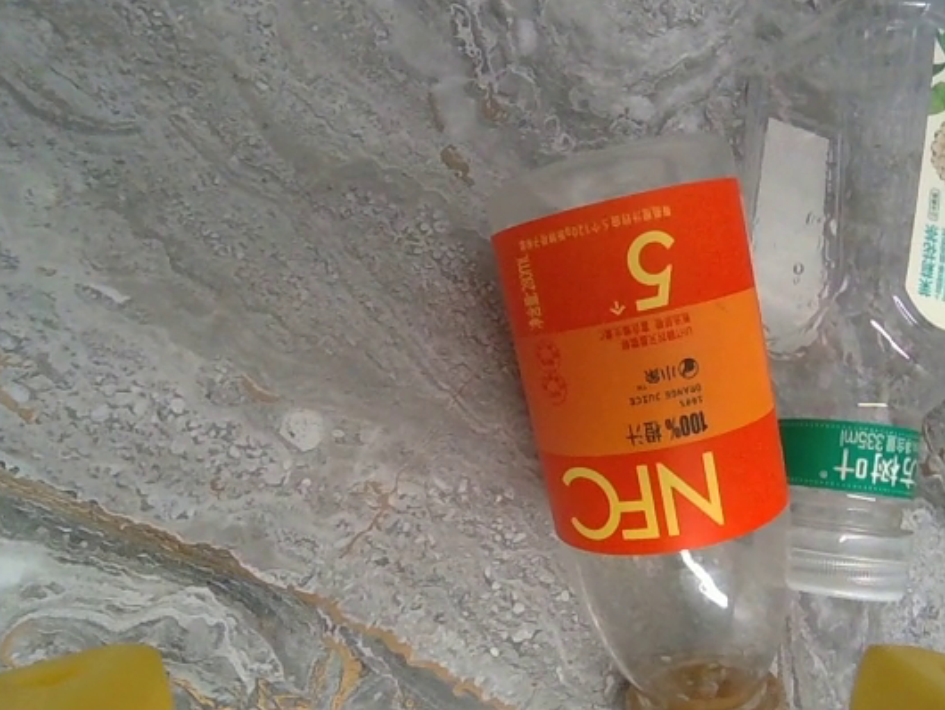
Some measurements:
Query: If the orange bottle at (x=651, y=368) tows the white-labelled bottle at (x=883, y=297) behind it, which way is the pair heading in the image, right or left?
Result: Left
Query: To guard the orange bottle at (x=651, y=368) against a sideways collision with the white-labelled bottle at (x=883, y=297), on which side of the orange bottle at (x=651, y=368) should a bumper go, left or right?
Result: Right
